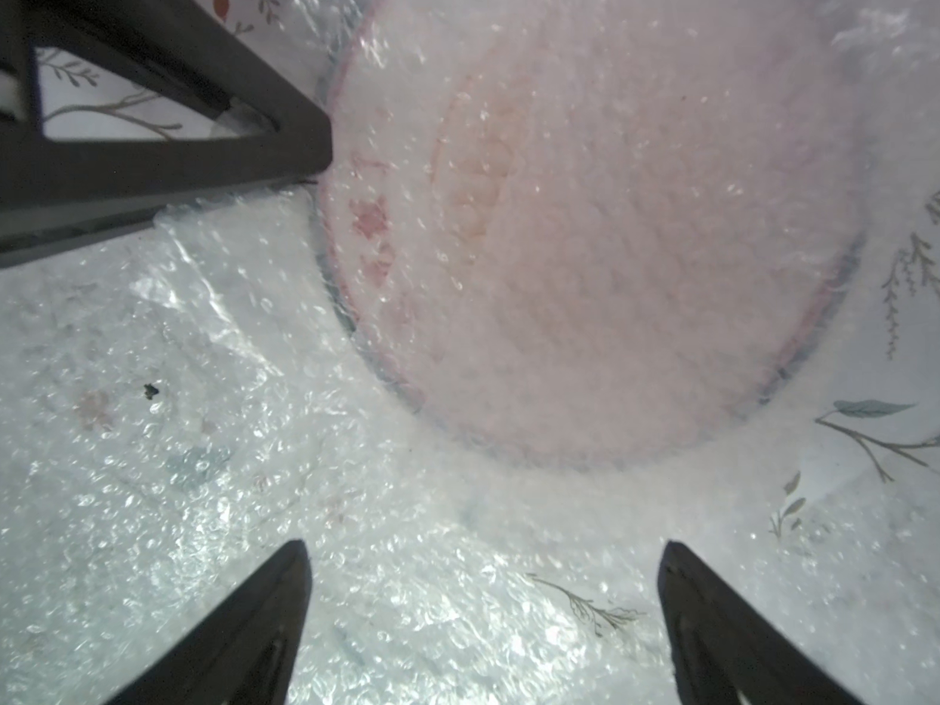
Q: how far are the fingertips from the bubble wrap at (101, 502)? Use centimeters.
Approximately 18.3 centimetres.

